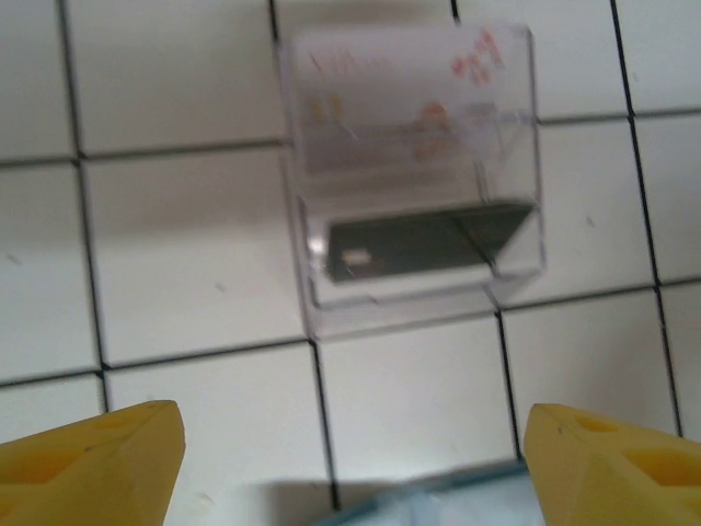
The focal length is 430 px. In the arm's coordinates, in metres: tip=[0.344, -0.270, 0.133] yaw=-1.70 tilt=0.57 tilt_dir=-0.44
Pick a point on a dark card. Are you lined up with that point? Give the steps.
Dark card: at (421, 243)
Spot straight below the gripper: (305, 353)
Offset right in the image ≈ 0.046 m
Offset up in the image ≈ 0.051 m
Image right, in the arm's axes = (cos(yaw), sin(yaw)) = (cos(-1.70), sin(-1.70)) = (-0.129, -0.992)
Image up, in the arm's axes = (-sin(yaw), cos(yaw)) = (0.992, -0.129)
Move = offset right × image right + offset up × image up = 0.046 × (-0.129, -0.992) + 0.051 × (0.992, -0.129) = (0.045, -0.052) m
Goal = tip + move = (0.344, -0.270) + (0.045, -0.052) = (0.389, -0.322) m
Distance to move = √(0.045² + (-0.052)²) = 0.069 m
Lined up (within 0.02 m)? 0.069 ≥ 0.02, so no
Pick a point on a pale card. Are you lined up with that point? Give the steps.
Pale card: at (405, 110)
Spot straight below the gripper: (305, 353)
Offset right in the image ≈ 0.036 m
Offset up in the image ≈ 0.105 m
Image right, in the arm's axes = (cos(yaw), sin(yaw)) = (cos(-1.70), sin(-1.70)) = (-0.129, -0.992)
Image up, in the arm's axes = (-sin(yaw), cos(yaw)) = (0.992, -0.129)
Move = offset right × image right + offset up × image up = 0.036 × (-0.129, -0.992) + 0.105 × (0.992, -0.129) = (0.100, -0.049) m
Goal = tip + move = (0.344, -0.270) + (0.100, -0.049) = (0.444, -0.319) m
Distance to move = √(0.100² + (-0.049)²) = 0.111 m
Lined up (within 0.02 m)? 0.111 ≥ 0.02, so no
